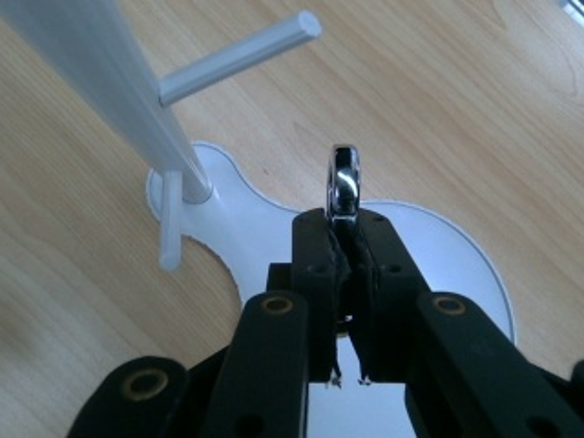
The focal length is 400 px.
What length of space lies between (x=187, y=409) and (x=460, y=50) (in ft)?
0.974

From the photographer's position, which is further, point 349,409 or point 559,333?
point 559,333

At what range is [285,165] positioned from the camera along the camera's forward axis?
0.848ft

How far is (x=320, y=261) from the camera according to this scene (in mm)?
84

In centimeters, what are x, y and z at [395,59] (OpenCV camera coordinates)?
(7.2, -11.1, 27.3)

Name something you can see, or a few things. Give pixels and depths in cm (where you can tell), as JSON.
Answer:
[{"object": "shiny metal ring", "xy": [344, 183]}, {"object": "upright post", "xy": [114, 86], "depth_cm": 10.0}, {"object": "white stand", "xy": [427, 247], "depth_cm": 24.3}]

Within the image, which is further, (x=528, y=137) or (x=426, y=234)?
(x=528, y=137)

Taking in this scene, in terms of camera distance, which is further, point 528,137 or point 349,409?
point 528,137

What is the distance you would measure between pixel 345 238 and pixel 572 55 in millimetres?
287

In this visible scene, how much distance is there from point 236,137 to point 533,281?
218 mm

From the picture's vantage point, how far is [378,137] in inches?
10.41

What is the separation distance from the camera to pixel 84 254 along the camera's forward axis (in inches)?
9.62

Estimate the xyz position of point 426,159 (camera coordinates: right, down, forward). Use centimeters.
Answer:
(9.0, -4.0, 26.4)

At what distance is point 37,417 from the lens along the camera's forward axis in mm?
231

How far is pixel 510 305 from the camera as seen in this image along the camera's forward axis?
0.240 metres

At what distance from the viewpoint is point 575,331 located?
0.832 ft

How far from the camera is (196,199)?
0.761 ft

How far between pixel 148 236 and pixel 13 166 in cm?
9.4
